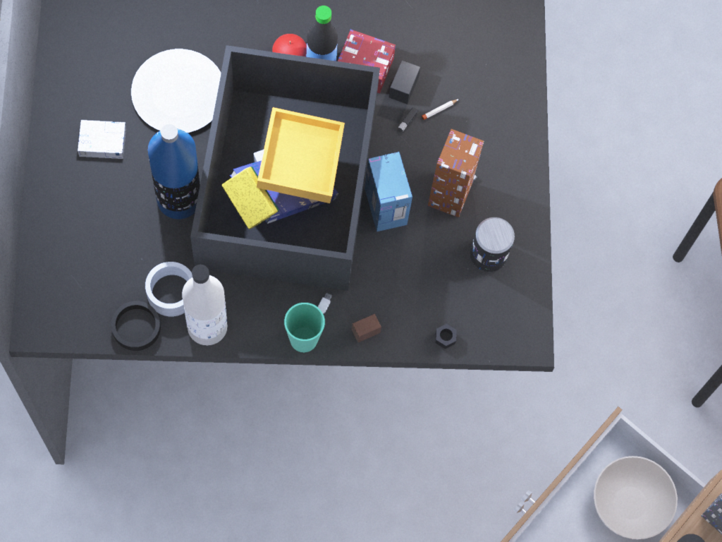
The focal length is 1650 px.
depth of the tray at <300, 155> - 3.1 m
measured depth of the plug at <408, 118> - 3.3 m
sensor-to-box at <101, 139> distance - 3.3 m
range to the cup at <304, 326> - 3.2 m
depth at the surface at <211, 36> - 3.4 m
greater camera distance (the surface at <269, 485>, the surface at <218, 178>) - the surface at <269, 485>
shallower of the surface at <58, 217> and the surface at <670, 172> - the surface at <58, 217>
Euclidean the cup at <304, 326>–the surface at <670, 172> - 1.5 m
